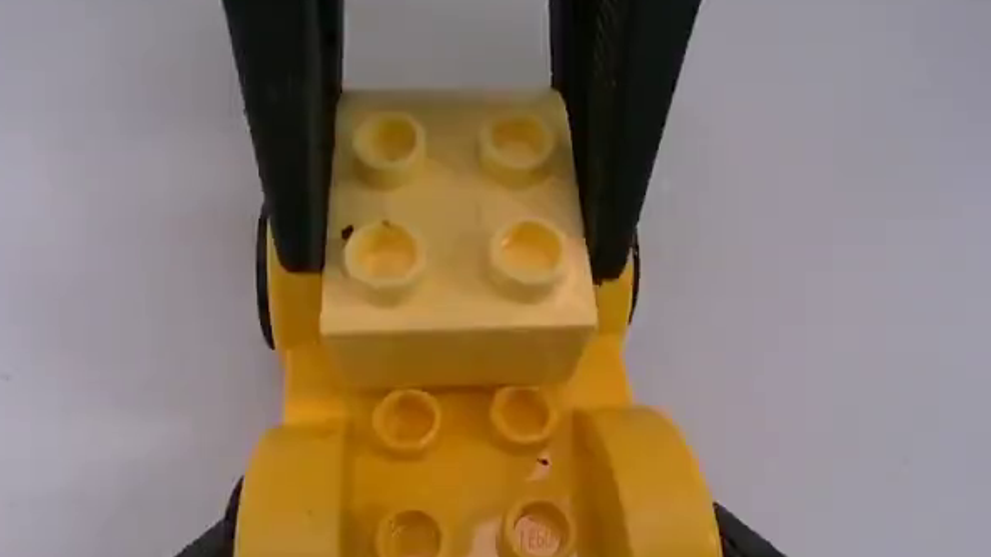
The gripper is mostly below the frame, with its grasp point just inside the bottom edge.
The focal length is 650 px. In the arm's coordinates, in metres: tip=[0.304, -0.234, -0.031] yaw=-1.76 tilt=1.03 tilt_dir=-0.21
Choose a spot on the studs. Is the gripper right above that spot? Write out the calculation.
Studs: pixel (409, 421)
Spot straight below the gripper: (476, 541)
Offset right in the image: about -0.009 m
Offset up in the image: about 0.011 m
Image right, in the arm's axes = (cos(yaw), sin(yaw)) = (cos(-1.76), sin(-1.76)) = (-0.188, -0.982)
Image up, in the arm's axes = (-sin(yaw), cos(yaw)) = (0.982, -0.188)
Move = offset right * image right + offset up * image up = -0.009 * (-0.188, -0.982) + 0.011 * (0.982, -0.188) = (0.012, 0.007) m
Target = tip + move = (0.304, -0.234) + (0.012, 0.007) = (0.316, -0.227) m
Distance to move = sqrt(0.012^2 + 0.007^2) = 0.014 m
Lined up (within 0.02 m)? 0.014 < 0.02, so yes
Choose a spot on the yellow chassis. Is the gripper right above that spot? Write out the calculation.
Yellow chassis: pixel (466, 474)
Spot straight below the gripper: (476, 541)
Offset right in the image: about -0.002 m
Offset up in the image: about 0.005 m
Image right, in the arm's axes = (cos(yaw), sin(yaw)) = (cos(-1.76), sin(-1.76)) = (-0.188, -0.982)
Image up, in the arm's axes = (-sin(yaw), cos(yaw)) = (0.982, -0.188)
Move = offset right * image right + offset up * image up = -0.002 * (-0.188, -0.982) + 0.005 * (0.982, -0.188) = (0.005, 0.001) m
Target = tip + move = (0.304, -0.234) + (0.005, 0.001) = (0.309, -0.233) m
Distance to move = sqrt(0.005^2 + 0.001^2) = 0.005 m
Lined up (within 0.02 m)? 0.005 < 0.02, so yes
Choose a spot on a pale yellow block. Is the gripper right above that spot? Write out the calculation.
Pale yellow block: pixel (457, 207)
Spot straight below the gripper: (476, 541)
Offset right in the image: about -0.003 m
Offset up in the image: about 0.032 m
Image right, in the arm's axes = (cos(yaw), sin(yaw)) = (cos(-1.76), sin(-1.76)) = (-0.188, -0.982)
Image up, in the arm's axes = (-sin(yaw), cos(yaw)) = (0.982, -0.188)
Move = offset right * image right + offset up * image up = -0.003 * (-0.188, -0.982) + 0.032 * (0.982, -0.188) = (0.032, -0.003) m
Target = tip + move = (0.304, -0.234) + (0.032, -0.003) = (0.336, -0.237) m
Distance to move = sqrt(0.032^2 + (-0.003)^2) = 0.032 m
Lined up (within 0.02 m)? 0.032 >= 0.02, so no
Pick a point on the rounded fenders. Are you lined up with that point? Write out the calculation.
Rounded fenders: pixel (651, 551)
Spot straight below the gripper: (476, 541)
Offset right in the image: about 0.018 m
Offset up in the image: about -0.007 m
Image right, in the arm's axes = (cos(yaw), sin(yaw)) = (cos(-1.76), sin(-1.76)) = (-0.188, -0.982)
Image up, in the arm's axes = (-sin(yaw), cos(yaw)) = (0.982, -0.188)
Move = offset right * image right + offset up * image up = 0.018 * (-0.188, -0.982) + (-0.007) * (0.982, -0.188) = (-0.010, -0.016) m
Target = tip + move = (0.304, -0.234) + (-0.010, -0.016) = (0.294, -0.250) m
Distance to move = sqrt((-0.010)^2 + (-0.016)^2) = 0.019 m
Lined up (within 0.02 m)? 0.019 < 0.02, so yes
